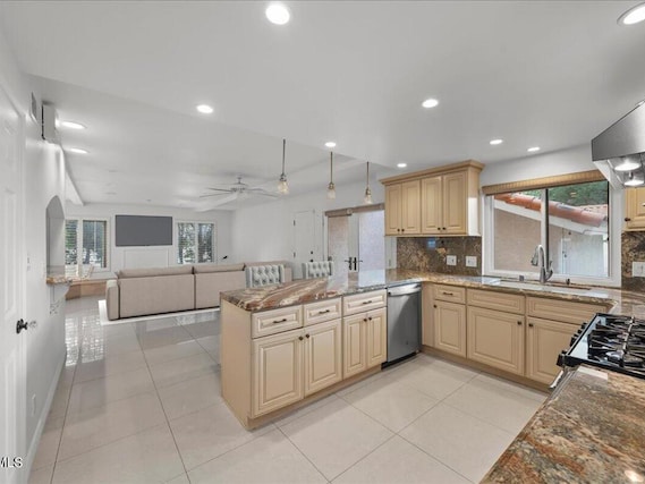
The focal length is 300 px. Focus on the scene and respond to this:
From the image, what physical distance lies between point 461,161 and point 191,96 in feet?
9.73

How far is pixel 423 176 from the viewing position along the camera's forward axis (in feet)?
12.6

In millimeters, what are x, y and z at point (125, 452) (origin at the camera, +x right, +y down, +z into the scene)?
(-1243, 1336, 1932)

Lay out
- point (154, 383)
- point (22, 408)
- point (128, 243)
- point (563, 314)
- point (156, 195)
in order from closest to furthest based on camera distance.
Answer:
point (22, 408), point (563, 314), point (154, 383), point (156, 195), point (128, 243)

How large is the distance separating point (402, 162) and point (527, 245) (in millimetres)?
1773

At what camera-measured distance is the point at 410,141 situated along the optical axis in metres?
2.92

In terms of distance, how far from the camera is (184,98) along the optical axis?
2.14 m

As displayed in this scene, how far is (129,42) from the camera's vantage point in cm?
156

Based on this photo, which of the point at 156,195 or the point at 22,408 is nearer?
the point at 22,408

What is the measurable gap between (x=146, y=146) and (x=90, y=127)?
632 millimetres

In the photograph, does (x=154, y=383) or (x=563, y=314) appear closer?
(x=563, y=314)

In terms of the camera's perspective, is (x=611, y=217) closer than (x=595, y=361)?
No

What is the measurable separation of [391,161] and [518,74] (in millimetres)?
1969

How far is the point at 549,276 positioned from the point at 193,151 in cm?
427

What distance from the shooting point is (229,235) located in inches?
424

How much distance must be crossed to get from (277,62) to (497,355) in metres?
3.08

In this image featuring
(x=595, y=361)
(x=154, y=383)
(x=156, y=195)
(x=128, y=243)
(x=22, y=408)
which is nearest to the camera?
(x=595, y=361)

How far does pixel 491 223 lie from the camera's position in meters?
3.63

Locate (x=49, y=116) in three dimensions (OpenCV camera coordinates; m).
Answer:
(-2.17, -1.00, 2.46)

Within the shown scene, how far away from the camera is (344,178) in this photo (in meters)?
5.14

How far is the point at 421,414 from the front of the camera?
2.25 m

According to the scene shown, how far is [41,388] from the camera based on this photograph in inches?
86.9

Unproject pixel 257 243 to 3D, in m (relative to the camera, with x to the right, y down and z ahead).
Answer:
(-1.89, 0.03, 8.86)
